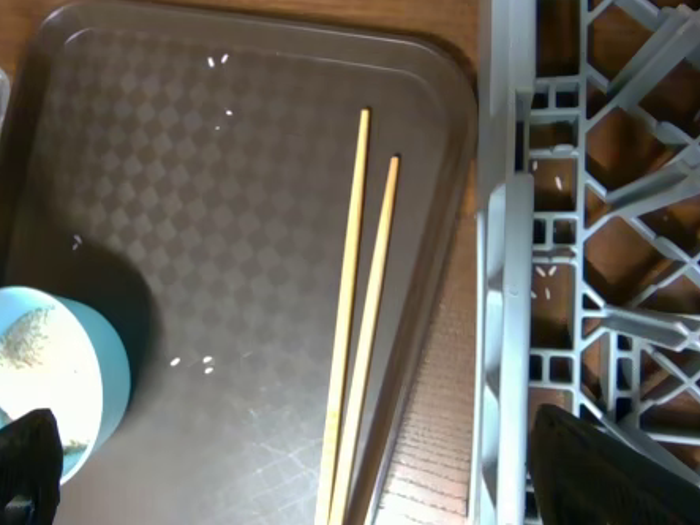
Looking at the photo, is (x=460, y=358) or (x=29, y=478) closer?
(x=29, y=478)

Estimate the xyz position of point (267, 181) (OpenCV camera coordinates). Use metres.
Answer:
(-0.049, -0.048, 0.301)

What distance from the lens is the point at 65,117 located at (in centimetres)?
32.9

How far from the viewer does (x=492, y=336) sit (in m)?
0.219

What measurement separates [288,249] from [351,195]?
0.157 ft

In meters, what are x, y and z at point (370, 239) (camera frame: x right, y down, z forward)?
(0.011, -0.013, 0.289)

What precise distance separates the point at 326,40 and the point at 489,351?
0.196 metres

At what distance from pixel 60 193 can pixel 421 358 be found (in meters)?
0.257

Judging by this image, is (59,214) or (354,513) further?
(59,214)

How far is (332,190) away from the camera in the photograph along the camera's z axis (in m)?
0.294

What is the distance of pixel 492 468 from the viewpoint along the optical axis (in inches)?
8.33

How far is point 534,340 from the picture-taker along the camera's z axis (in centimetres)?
26.8

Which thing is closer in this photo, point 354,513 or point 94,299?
point 354,513

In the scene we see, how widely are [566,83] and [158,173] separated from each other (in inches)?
9.24

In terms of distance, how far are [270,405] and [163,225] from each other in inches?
5.10

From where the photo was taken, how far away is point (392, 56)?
0.289m

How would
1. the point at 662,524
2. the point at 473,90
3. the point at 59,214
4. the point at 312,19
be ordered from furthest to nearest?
1. the point at 59,214
2. the point at 312,19
3. the point at 473,90
4. the point at 662,524

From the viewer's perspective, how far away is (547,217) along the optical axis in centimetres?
26.0

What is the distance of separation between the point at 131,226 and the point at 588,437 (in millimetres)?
295

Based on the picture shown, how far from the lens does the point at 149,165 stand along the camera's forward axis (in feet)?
1.038

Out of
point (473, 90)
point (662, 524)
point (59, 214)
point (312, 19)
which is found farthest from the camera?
point (59, 214)

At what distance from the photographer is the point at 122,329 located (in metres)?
0.317

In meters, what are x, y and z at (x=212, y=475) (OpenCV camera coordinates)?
(-0.083, 0.129, 0.303)
